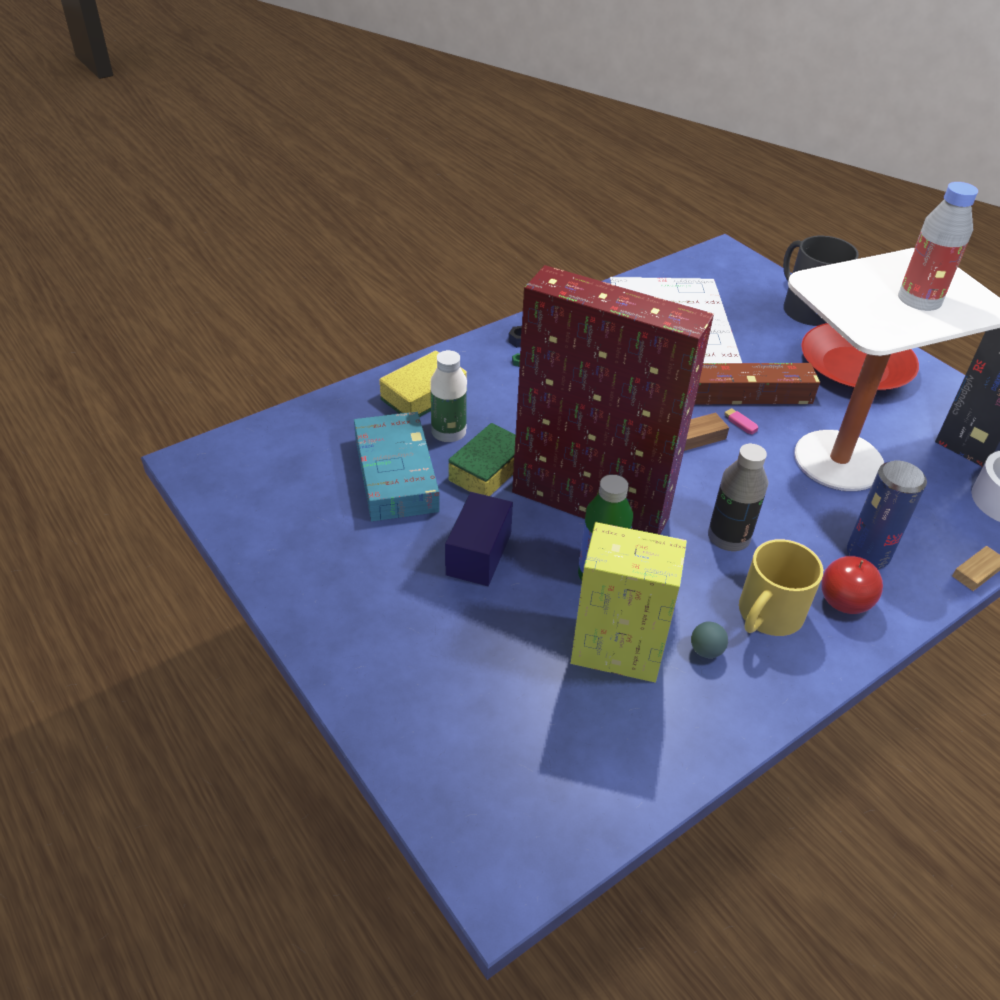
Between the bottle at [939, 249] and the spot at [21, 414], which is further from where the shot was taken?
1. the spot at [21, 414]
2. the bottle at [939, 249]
1

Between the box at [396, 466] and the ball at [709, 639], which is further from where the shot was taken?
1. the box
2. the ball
1

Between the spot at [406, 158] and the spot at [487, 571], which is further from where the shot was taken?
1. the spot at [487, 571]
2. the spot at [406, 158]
2

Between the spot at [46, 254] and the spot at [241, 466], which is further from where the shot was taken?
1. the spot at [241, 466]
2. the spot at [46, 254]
2

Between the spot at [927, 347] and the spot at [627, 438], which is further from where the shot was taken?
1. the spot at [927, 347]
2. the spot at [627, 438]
1

